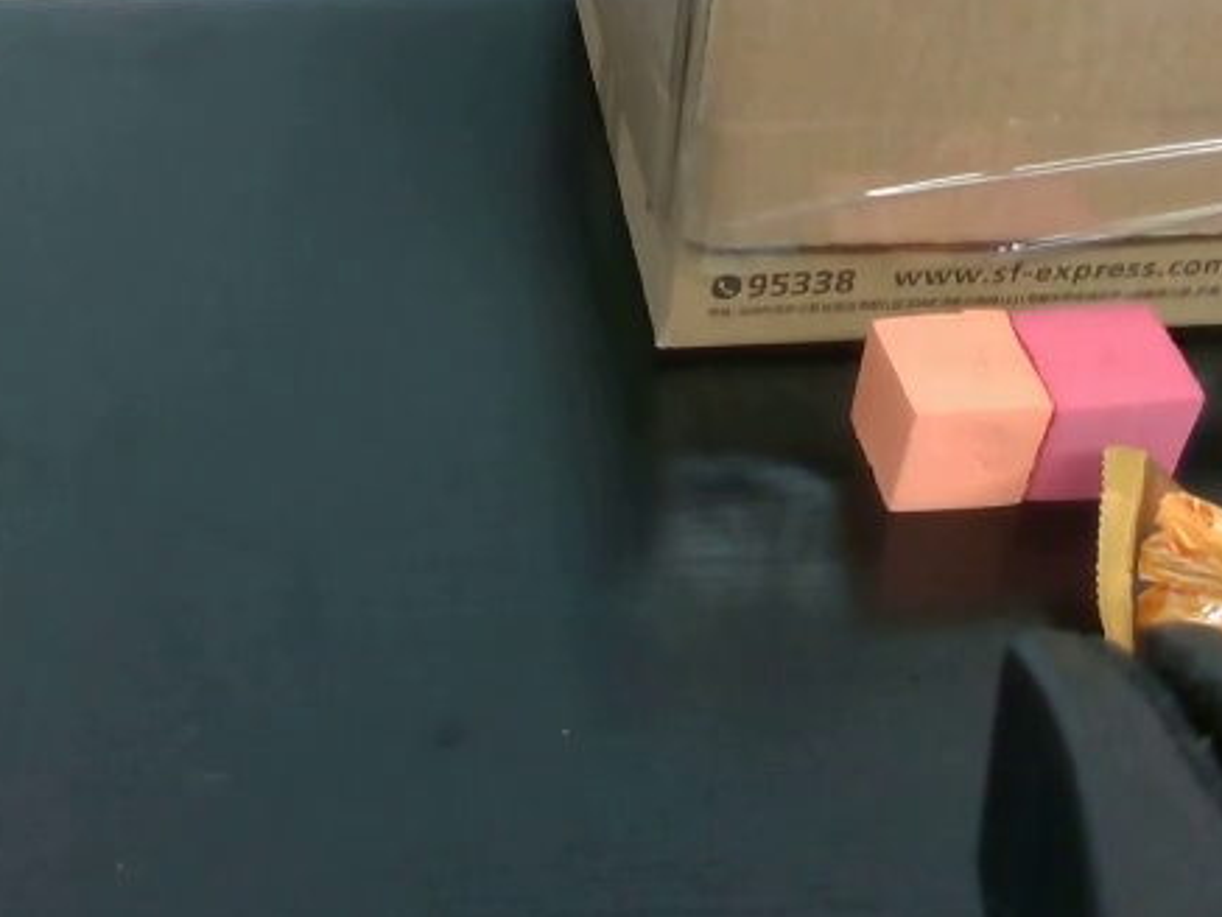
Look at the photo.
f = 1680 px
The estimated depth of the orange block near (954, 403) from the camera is 41.8 centimetres.
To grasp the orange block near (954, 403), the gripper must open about 5.1 centimetres.
